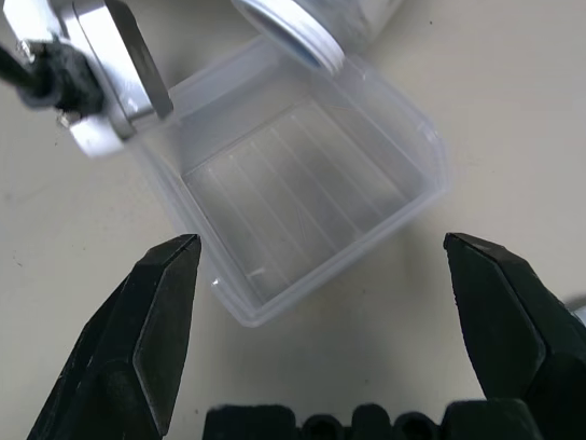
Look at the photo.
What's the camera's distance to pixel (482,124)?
~182 mm.
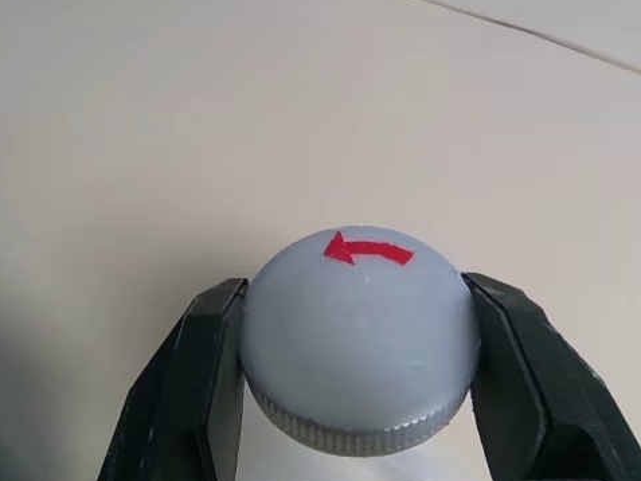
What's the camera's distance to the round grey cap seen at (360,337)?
~103 mm.
